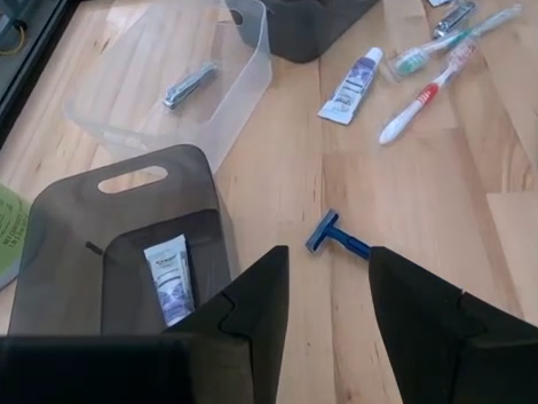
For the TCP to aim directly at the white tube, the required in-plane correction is eleven centimetres left and ten centimetres down.
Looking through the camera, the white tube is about twenty-nine centimetres away.
